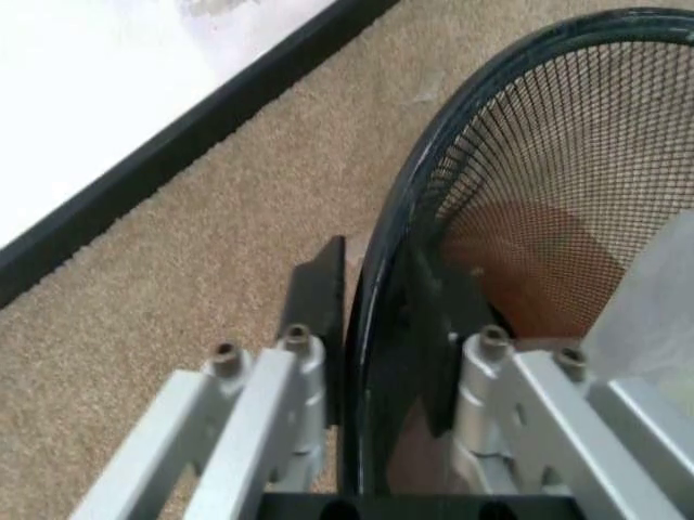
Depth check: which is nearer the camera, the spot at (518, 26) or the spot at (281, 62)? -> spot at (281, 62)
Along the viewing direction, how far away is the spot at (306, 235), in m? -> 0.370
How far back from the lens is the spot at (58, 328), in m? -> 0.328
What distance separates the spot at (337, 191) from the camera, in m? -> 0.384
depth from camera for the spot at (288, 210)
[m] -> 0.375
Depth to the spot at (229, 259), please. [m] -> 0.357
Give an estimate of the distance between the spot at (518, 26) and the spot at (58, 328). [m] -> 0.577
